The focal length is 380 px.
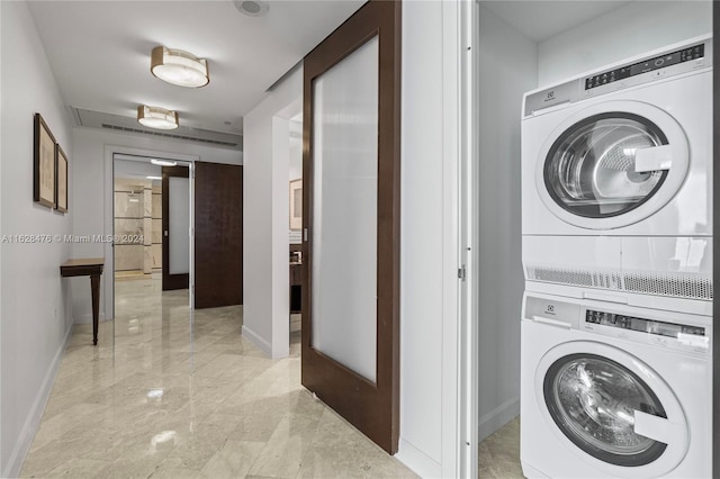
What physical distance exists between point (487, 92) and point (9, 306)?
102 inches

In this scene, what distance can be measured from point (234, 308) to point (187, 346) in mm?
1847

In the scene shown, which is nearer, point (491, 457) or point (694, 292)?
point (694, 292)

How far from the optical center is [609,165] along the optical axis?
1.47m

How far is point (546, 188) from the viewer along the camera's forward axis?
5.25ft

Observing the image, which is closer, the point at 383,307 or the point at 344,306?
the point at 383,307

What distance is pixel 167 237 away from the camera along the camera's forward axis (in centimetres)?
711

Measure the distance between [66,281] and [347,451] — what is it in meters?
3.63

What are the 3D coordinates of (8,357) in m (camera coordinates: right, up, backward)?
(-1.57, -0.53, -1.71)

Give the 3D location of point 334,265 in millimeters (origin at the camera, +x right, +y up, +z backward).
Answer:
(-160, -167, -2412)

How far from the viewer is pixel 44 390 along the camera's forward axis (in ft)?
8.00

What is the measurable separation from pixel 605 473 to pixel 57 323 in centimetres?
389

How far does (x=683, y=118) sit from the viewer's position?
1244 mm

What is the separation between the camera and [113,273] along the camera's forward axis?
4836mm

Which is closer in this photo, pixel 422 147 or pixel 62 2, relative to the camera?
pixel 422 147

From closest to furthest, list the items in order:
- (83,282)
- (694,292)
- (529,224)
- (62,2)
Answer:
(694,292) → (529,224) → (62,2) → (83,282)

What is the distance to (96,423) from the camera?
219 cm

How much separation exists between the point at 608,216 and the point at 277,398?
2.16 metres

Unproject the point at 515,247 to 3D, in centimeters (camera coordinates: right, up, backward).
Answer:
(95, -5, -232)

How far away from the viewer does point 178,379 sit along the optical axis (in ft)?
9.29

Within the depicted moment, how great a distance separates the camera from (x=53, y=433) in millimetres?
2076

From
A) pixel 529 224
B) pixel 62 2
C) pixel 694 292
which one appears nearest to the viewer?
pixel 694 292

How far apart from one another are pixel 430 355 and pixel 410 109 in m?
1.15
